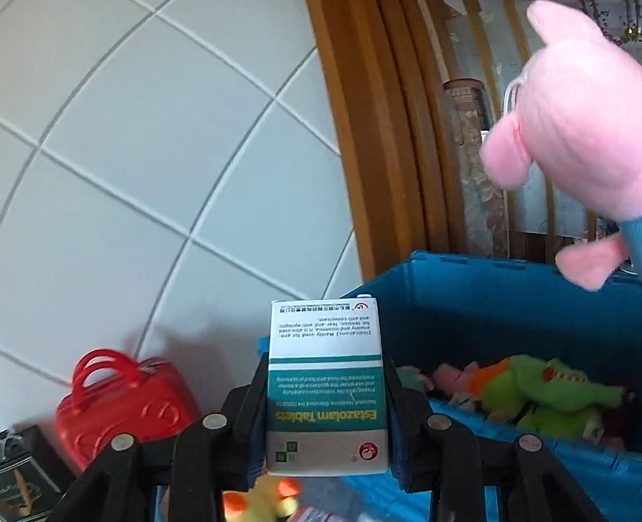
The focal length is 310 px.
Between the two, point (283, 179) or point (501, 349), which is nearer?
point (501, 349)

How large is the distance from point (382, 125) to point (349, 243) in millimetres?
370

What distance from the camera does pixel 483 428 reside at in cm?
19.1

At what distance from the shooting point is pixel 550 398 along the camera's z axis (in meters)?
0.306

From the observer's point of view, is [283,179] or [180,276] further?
[283,179]

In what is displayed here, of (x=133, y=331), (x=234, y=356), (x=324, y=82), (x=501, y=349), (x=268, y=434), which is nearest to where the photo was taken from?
(x=268, y=434)

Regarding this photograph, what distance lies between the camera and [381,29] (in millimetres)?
750

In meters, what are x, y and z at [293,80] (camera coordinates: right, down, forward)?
(-0.077, -0.511, 0.775)

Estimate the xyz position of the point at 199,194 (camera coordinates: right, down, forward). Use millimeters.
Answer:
(-274, -154, 664)

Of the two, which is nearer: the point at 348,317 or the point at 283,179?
the point at 348,317

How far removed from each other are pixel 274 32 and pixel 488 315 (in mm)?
903

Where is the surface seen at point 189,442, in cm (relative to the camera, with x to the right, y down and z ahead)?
(-3.2, 4.3, 6.1)

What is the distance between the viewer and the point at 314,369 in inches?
3.51

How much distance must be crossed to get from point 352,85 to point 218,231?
1.723 ft

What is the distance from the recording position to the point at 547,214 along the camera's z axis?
1172 mm

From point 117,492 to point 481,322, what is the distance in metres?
0.636

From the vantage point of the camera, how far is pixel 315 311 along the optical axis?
0.327 feet

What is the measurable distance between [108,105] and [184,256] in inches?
15.59

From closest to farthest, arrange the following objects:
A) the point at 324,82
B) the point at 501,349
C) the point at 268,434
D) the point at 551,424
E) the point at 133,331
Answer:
the point at 268,434, the point at 551,424, the point at 501,349, the point at 133,331, the point at 324,82

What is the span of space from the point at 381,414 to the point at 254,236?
70.8 centimetres

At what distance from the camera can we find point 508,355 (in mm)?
521

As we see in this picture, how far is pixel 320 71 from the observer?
0.825 meters

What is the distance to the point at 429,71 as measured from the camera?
0.910 m
